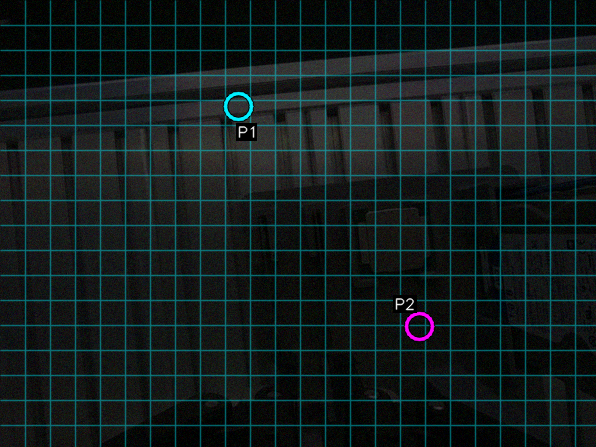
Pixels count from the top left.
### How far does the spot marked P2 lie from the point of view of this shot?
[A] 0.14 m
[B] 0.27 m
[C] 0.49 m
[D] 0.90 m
[B]

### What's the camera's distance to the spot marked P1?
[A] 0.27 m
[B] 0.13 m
[A]

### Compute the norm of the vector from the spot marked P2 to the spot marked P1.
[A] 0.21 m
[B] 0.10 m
[A]

